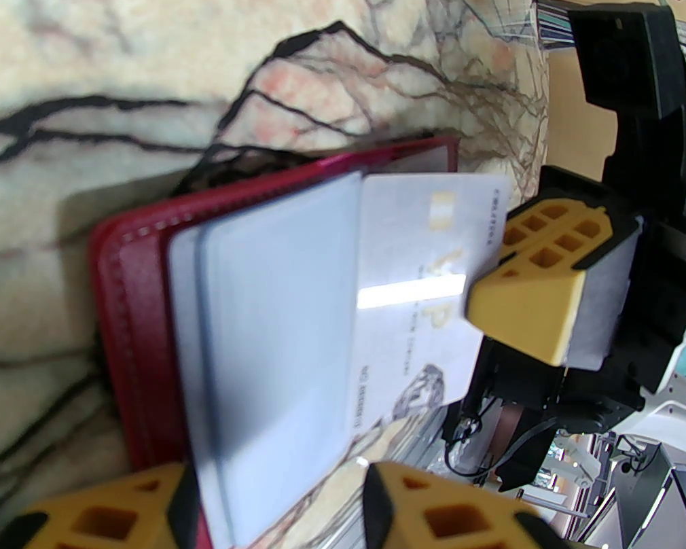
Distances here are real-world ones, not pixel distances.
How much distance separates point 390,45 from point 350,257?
70mm

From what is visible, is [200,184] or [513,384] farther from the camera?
[513,384]

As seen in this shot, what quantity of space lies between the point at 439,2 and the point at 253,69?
0.383ft

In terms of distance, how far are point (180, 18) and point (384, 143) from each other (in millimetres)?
84

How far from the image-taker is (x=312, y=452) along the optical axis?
0.416 feet

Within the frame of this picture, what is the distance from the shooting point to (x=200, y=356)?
7.7 cm

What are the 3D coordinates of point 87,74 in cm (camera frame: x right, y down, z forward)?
(-3.7, -3.0, 5.5)

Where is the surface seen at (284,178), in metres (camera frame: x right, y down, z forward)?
(-0.012, -0.019, 0.090)

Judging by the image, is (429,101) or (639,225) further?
(429,101)

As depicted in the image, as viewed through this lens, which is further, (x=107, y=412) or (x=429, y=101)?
(x=429, y=101)

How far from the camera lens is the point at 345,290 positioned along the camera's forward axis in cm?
11.7

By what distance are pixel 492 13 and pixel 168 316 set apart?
25.5 cm

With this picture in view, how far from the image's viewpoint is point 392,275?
0.419ft

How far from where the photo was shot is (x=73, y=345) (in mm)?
64

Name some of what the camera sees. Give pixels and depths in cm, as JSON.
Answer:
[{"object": "pale grey credit card", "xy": [417, 242], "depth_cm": 12.7}]

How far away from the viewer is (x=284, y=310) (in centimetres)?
9.5

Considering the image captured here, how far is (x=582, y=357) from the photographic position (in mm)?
147

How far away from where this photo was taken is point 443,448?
349 mm
